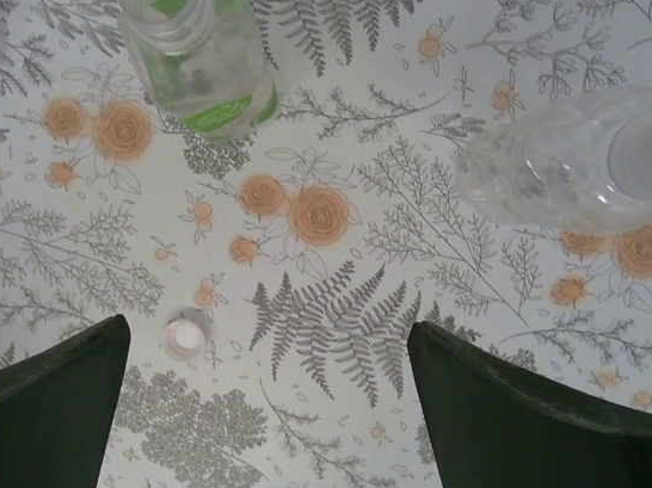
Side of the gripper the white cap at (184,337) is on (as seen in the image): left
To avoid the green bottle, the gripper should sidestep right.
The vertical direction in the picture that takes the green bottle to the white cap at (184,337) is down.
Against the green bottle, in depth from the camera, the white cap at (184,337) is farther.
